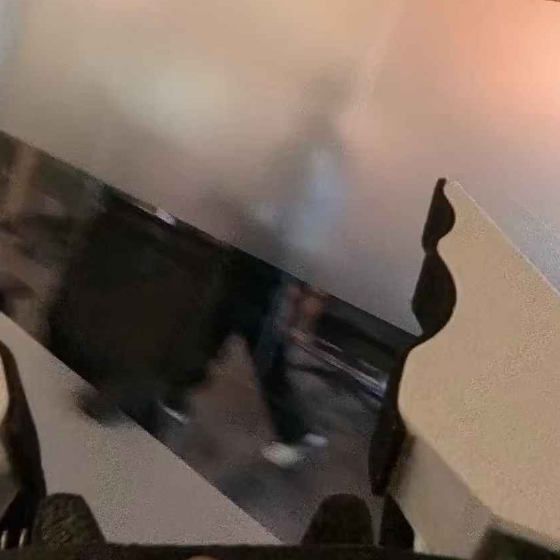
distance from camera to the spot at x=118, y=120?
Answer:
2.01 metres
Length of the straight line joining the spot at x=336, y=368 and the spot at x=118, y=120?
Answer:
1.87 metres
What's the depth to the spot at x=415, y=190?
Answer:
1.55 metres
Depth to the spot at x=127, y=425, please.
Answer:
1.07 metres
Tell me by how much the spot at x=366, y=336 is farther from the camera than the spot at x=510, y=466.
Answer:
2.91 metres
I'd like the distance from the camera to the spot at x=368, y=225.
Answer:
1.60 metres
